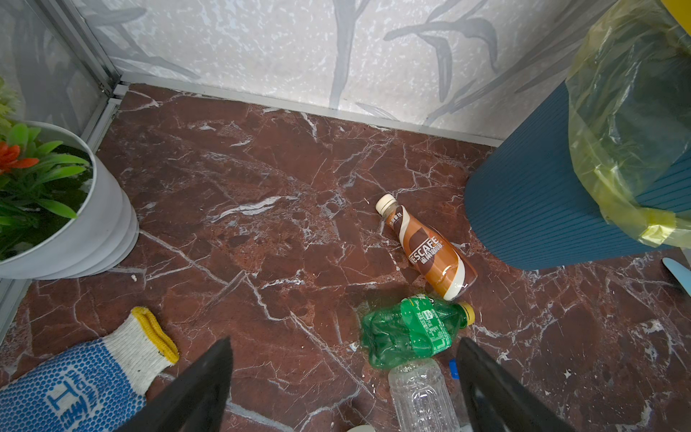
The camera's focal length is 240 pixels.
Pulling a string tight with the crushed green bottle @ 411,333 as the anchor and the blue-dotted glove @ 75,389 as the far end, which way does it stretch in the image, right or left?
Left
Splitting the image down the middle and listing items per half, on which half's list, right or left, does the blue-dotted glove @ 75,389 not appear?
Right
